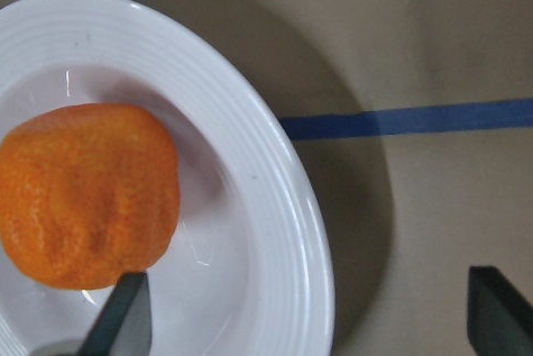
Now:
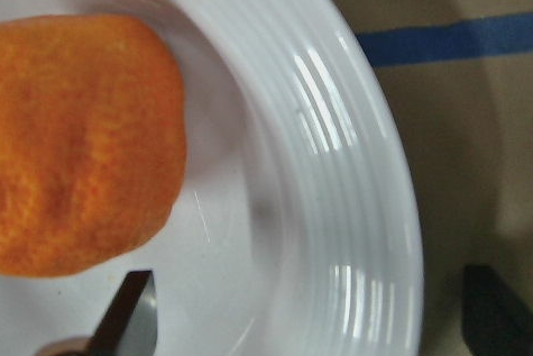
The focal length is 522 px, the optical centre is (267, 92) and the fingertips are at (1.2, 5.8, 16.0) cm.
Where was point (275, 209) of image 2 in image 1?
[242, 239]
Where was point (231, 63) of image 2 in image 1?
[209, 142]
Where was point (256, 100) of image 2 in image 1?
[226, 167]
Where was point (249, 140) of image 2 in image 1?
[224, 192]
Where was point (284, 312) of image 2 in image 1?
[250, 310]
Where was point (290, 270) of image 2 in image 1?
[253, 280]
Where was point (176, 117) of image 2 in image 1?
[173, 180]
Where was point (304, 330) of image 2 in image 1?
[263, 323]
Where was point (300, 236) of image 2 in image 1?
[258, 258]
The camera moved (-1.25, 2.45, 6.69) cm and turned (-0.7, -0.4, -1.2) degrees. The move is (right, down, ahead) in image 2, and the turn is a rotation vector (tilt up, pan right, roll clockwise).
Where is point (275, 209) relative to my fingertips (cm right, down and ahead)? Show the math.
In image 1: (242, 239)
Lens distortion: small
Without the rotation = (242, 239) rotated by (0.7, 0.4, 1.2) degrees = (243, 232)
Shift in x = 243 - 275 = -32 px
Pixels from centre = 243 - 267 = -24 px
Depth = (focal length * move right - pixels from centre * move ahead) / shift = (522 * (-1.25) - (-24) * 6.69) / (-32) = (-652.5 - (-160.56)) / (-32) = -491.94 / (-32) = 15.4 cm
Right of the camera = (x - centre x) * depth / focal length = (275 - 267) * 15.4 / 522 = 0.2 cm
Down from the camera = (y - centre y) * depth / focal length = (209 - 92) * 15.4 / 522 = 3.5 cm
From the fingertips = (right, down, depth) - fingertips = (0.2, 3.5, 15.4) - (1.2, 5.8, 16.0) = (-1.0, -2.3, -0.6) cm
Would the fingertips close on that exact spot? no
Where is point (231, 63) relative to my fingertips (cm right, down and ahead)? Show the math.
In image 1: (209, 142)
Lens distortion: small
Without the rotation = (209, 142) rotated by (0.7, 0.4, 1.2) degrees = (212, 134)
Shift in y = 134 - 63 = 71 px
Pixels from centre = 134 - 92 = 42 px
Depth = (focal length * move down - pixels from centre * move ahead) / shift = (522 * 2.45 - 42 * 6.69) / 71 = (1278.9 - 280.98) / 71 = 997.92 / 71 = 14.1 cm
Right of the camera = (x - centre x) * depth / focal length = (231 - 267) * 14.1 / 522 = -1.0 cm
Down from the camera = (y - centre y) * depth / focal length = (63 - 92) * 14.1 / 522 = -0.8 cm
From the fingertips = (right, down, depth) - fingertips = (-1.0, -0.8, 14.1) - (1.2, 5.8, 16.0) = (-2.2, -6.6, -1.9) cm
Would the fingertips close on that exact spot? no
